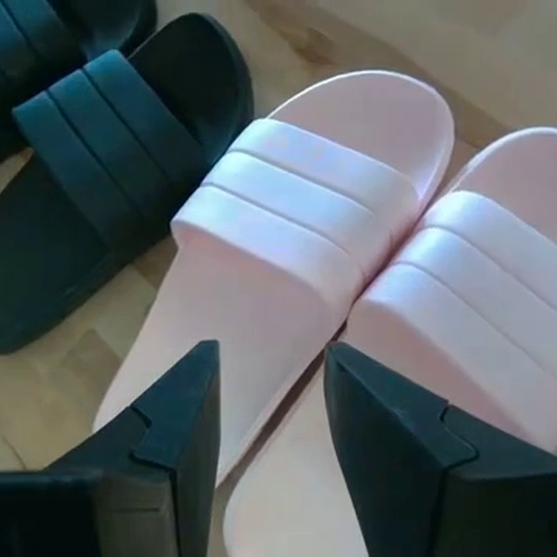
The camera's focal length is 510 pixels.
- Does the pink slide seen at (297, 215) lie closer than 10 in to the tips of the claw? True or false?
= True.
